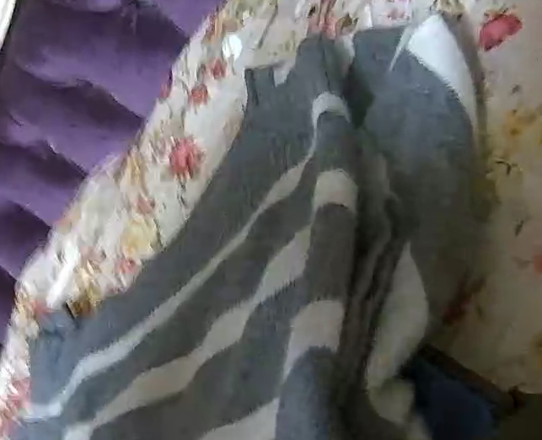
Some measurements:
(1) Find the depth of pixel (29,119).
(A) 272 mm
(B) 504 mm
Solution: (B) 504 mm
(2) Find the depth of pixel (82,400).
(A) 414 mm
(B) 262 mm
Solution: (B) 262 mm
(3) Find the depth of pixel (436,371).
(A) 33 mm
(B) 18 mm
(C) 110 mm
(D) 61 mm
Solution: (C) 110 mm
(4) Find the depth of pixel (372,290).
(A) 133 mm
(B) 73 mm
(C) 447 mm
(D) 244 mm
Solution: (A) 133 mm
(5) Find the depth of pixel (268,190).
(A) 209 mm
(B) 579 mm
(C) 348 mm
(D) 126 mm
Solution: (A) 209 mm
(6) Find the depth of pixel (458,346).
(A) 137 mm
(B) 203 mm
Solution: (A) 137 mm
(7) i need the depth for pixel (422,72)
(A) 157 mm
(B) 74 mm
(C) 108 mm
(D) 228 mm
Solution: (A) 157 mm
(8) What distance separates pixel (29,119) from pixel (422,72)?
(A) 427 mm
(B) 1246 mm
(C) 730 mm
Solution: (A) 427 mm
